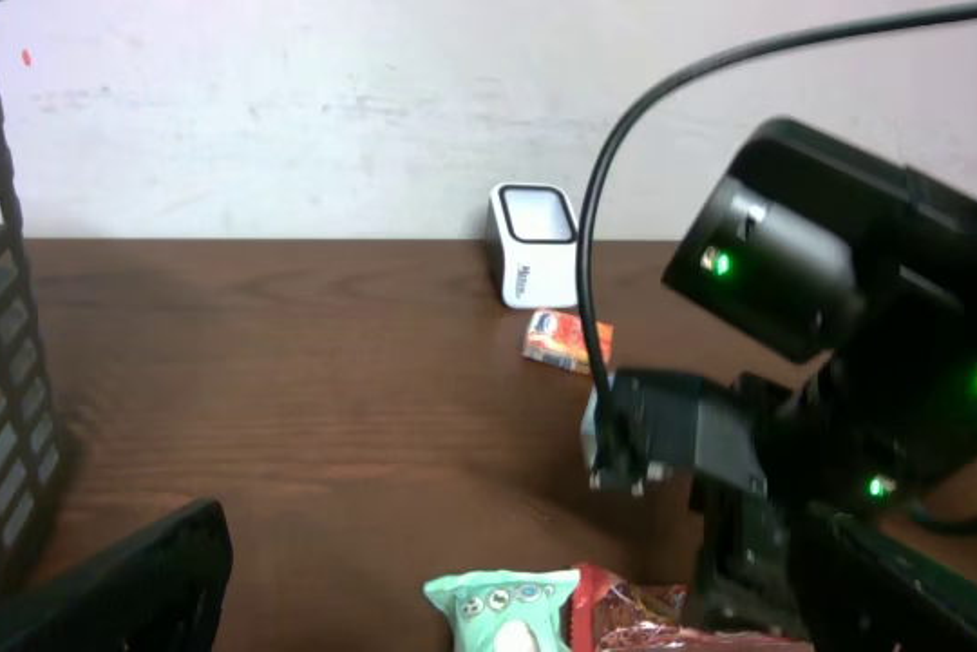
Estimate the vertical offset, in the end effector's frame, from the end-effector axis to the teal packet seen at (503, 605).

19.1 cm down

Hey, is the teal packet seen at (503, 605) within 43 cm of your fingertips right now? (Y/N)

Y

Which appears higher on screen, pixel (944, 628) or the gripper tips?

the gripper tips

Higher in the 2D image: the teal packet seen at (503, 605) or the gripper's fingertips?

the gripper's fingertips

